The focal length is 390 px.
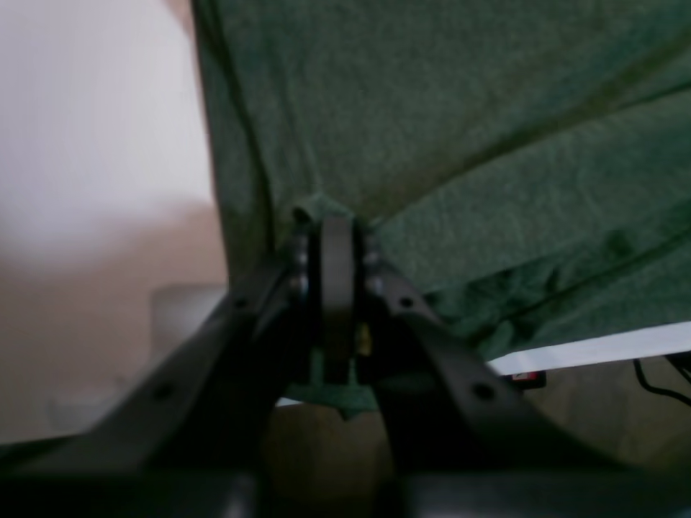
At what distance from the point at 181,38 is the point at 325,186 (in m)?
0.078

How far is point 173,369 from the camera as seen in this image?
6.6 centimetres

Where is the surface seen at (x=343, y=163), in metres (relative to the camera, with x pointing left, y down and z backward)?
(0.001, -0.037, -0.153)

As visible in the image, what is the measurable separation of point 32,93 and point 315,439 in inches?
39.53

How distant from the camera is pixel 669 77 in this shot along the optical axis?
0.147m

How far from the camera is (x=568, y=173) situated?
0.488 feet

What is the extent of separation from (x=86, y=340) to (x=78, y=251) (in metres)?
0.043

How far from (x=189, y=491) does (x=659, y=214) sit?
0.594 feet

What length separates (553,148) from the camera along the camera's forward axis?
0.147 meters

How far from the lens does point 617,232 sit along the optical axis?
0.502ft

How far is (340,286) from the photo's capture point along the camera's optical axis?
101 millimetres

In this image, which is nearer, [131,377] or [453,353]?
[453,353]

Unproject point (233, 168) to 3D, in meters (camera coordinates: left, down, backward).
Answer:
(0.045, -0.036, -0.155)

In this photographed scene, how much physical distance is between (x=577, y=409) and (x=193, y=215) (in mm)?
1116

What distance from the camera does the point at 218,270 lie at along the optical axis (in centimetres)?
16.6

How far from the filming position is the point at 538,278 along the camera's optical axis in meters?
0.157

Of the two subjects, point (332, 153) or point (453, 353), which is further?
point (332, 153)

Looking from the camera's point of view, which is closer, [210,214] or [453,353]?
[453,353]

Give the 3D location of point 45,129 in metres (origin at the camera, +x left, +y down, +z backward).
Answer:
(0.124, -0.053, -0.155)

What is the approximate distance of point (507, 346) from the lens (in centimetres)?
16.7

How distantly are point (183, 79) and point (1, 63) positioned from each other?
0.076 m
